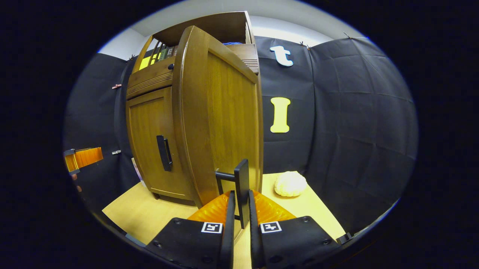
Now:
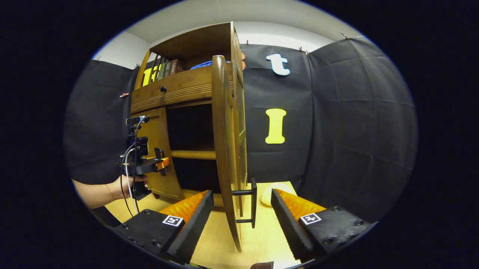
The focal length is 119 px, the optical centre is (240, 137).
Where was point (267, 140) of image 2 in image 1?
[272, 129]
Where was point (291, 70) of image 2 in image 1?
[294, 62]
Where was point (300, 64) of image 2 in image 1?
[302, 57]
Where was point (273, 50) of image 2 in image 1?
[276, 42]
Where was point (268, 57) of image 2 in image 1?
[271, 48]
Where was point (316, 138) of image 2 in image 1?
[319, 127]
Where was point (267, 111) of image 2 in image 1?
[272, 99]
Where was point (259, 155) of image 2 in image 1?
[263, 145]
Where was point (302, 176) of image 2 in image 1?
[306, 165]
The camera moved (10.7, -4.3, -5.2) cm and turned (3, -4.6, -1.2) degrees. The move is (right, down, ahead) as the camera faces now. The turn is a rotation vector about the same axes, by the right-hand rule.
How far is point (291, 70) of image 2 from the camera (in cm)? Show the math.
Match in image 1: (294, 62)
Lens distortion: too large to triangulate
Depth ~ 84.4 cm
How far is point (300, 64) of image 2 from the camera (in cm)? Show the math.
Match in image 1: (302, 57)
Lens distortion: too large to triangulate
Depth ~ 83.2 cm
